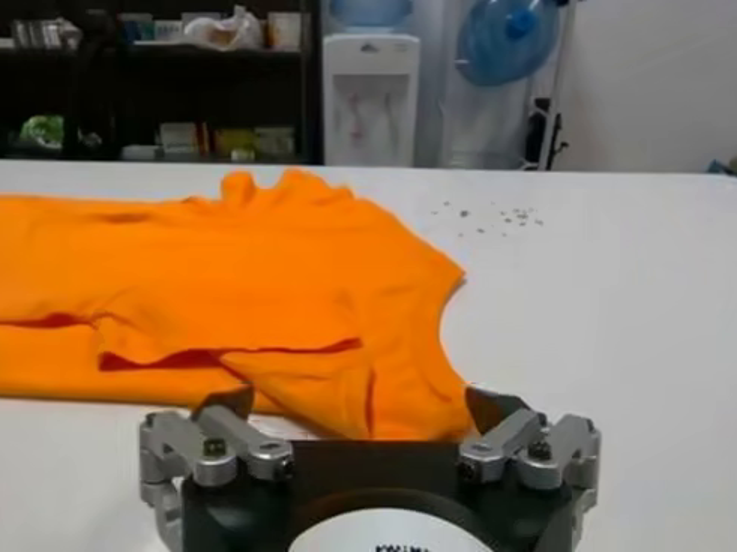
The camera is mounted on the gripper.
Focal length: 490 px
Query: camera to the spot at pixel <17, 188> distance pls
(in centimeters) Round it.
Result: I'd estimate 54 cm.
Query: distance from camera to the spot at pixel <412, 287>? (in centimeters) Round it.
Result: The spot at pixel <412, 287> sits about 36 cm away.
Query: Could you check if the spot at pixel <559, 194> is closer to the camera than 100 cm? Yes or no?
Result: Yes
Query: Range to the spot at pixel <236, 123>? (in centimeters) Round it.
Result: The spot at pixel <236, 123> sits about 190 cm away.
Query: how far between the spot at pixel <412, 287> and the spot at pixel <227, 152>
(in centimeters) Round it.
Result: Looks like 171 cm.
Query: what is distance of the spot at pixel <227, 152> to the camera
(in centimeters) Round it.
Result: Approximately 189 cm.
